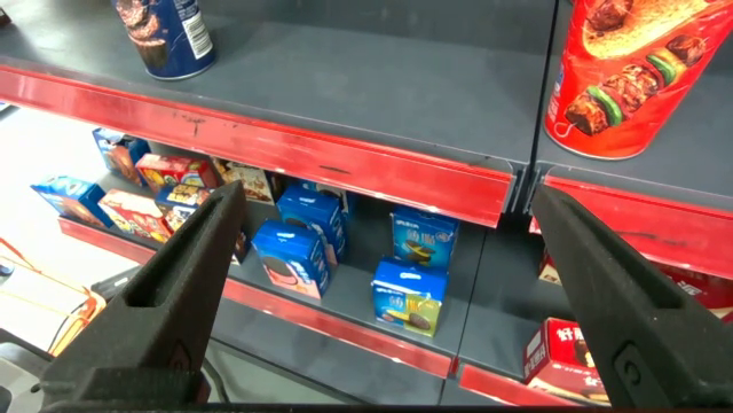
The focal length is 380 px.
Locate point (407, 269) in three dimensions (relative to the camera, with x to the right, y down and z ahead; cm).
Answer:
(5.7, 8.5, 51.0)

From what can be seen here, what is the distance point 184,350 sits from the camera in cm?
8.1

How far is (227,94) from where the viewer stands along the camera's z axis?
0.324m

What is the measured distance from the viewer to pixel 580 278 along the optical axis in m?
0.096

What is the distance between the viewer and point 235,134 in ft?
1.030

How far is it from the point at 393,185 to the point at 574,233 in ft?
0.606

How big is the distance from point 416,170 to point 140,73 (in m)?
0.284

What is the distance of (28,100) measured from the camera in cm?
39.7

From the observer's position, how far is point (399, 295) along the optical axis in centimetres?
51.0

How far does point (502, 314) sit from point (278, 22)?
1.692 ft

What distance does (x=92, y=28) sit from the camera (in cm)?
42.8

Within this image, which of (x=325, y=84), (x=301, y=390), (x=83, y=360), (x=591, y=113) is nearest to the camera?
(x=83, y=360)

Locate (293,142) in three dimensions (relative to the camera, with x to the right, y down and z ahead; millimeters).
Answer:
(-57, -50, 295)

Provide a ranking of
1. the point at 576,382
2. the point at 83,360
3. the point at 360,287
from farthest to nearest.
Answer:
the point at 360,287 → the point at 576,382 → the point at 83,360

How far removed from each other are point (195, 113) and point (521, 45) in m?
0.296

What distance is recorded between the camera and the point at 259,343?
978 mm

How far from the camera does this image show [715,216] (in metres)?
0.212

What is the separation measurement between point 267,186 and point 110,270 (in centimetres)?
87.8

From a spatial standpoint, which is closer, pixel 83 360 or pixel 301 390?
pixel 83 360

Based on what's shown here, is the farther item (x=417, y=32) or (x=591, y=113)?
(x=417, y=32)

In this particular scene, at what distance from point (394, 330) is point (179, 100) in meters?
0.432

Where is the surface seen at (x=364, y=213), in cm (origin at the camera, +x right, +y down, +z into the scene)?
(-0.2, 1.4, 72.7)

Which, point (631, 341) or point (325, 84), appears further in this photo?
point (325, 84)
